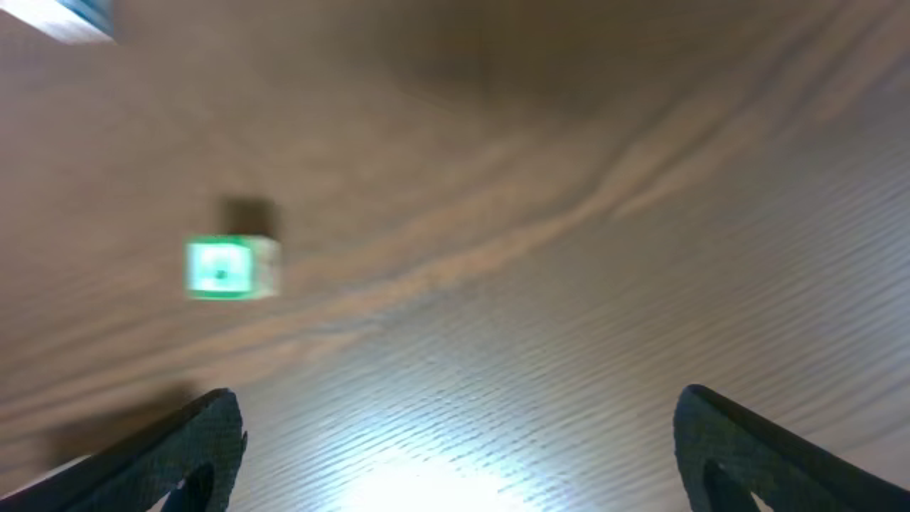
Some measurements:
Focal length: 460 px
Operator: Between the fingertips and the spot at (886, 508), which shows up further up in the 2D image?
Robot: The fingertips
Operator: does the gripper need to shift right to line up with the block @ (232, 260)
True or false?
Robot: False
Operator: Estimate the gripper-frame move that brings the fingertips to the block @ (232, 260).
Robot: Left by 10.6 centimetres / down by 2.4 centimetres / forward by 12.7 centimetres
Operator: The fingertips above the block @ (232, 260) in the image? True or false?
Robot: False
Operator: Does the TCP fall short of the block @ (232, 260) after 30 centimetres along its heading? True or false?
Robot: False
